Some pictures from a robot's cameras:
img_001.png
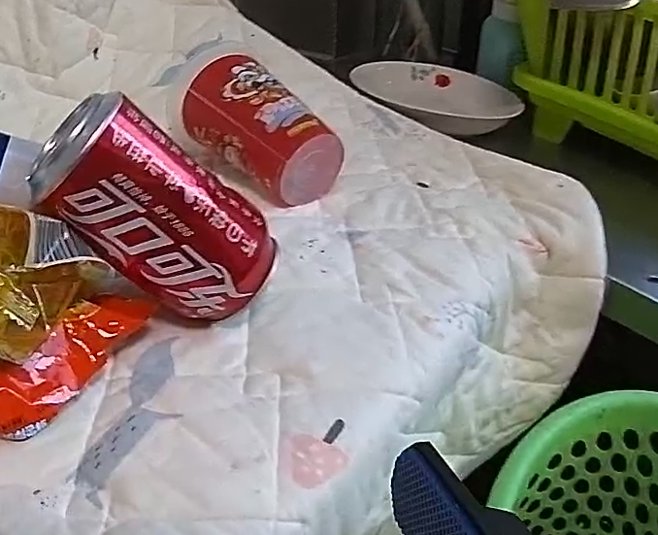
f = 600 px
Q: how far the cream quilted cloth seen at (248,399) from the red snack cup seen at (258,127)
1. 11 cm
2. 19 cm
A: 2.
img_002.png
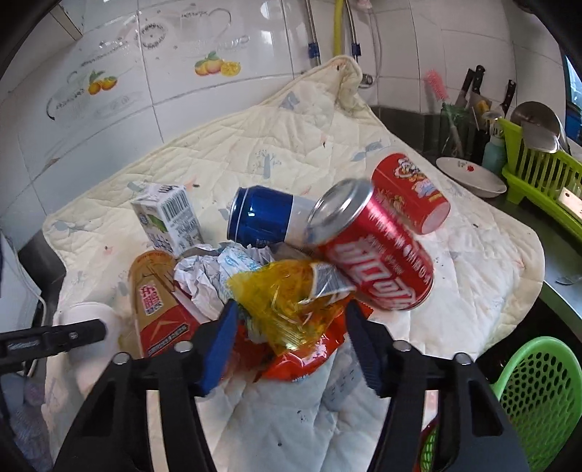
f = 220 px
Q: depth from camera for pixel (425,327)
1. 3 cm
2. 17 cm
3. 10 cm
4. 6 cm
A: 2.
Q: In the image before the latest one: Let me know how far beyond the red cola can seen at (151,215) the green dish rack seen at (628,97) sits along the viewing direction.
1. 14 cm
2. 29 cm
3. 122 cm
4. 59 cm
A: 2.
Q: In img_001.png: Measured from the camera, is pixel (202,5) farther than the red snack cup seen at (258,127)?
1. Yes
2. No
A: 1.
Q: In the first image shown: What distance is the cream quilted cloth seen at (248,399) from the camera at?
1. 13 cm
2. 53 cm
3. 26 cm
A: 3.
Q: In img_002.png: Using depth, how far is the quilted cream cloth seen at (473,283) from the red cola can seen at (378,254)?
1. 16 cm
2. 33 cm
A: 1.
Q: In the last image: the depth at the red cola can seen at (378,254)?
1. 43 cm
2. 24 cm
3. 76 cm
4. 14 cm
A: 4.
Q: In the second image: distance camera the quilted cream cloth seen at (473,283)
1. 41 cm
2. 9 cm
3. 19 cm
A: 3.
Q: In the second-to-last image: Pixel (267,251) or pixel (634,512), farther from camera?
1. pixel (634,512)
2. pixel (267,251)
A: 1.
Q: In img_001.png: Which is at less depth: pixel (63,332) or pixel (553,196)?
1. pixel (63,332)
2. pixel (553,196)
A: 1.
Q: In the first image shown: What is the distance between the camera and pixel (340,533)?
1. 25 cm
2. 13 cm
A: 1.
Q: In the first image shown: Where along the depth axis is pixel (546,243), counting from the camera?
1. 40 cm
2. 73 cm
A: 1.
